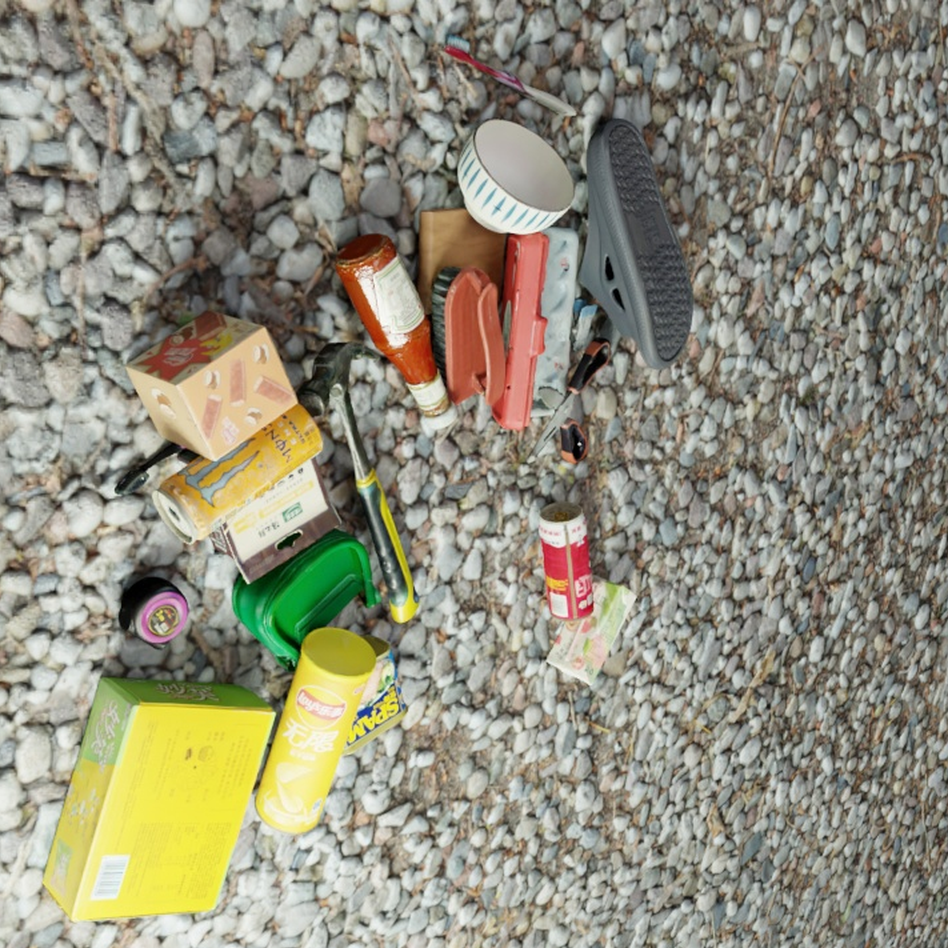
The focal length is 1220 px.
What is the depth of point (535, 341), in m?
1.23
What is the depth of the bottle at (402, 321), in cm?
116.3
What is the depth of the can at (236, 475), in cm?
103.8
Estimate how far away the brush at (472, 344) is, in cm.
119.5
